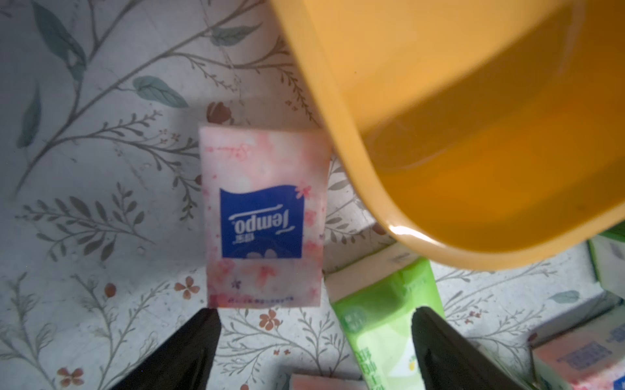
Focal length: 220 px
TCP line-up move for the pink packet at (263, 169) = Left by 18 millimeters; up by 58 millimeters.
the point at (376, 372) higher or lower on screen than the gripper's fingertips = Lower.
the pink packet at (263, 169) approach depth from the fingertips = 16 millimeters.
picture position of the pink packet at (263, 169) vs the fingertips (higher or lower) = Higher.
